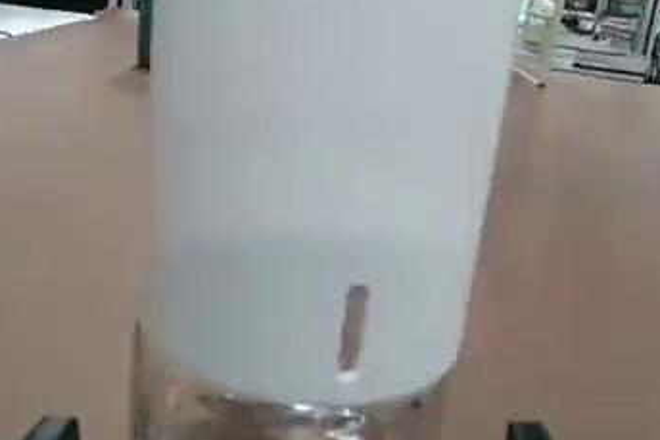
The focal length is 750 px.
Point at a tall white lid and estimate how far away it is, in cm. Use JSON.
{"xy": [344, 6], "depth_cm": 10.2}
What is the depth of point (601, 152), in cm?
68.3
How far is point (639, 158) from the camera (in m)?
0.68
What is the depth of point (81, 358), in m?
0.25
